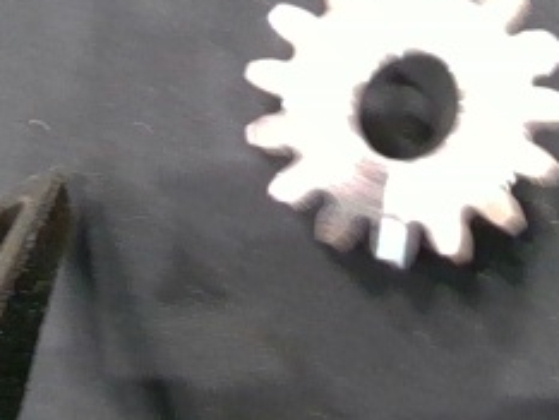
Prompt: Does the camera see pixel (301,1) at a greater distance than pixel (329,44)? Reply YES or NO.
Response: YES

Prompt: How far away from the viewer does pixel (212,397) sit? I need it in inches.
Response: Somewhere near 5.1 in.

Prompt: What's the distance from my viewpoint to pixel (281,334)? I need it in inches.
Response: The depth is 5.1 in.

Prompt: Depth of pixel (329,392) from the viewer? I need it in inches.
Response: About 5.1 in from the camera.

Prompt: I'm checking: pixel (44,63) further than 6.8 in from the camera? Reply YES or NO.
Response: NO

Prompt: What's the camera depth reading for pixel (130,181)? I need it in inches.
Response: Around 5.1 in.

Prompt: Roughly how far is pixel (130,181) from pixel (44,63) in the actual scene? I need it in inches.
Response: I get 1.0 in.

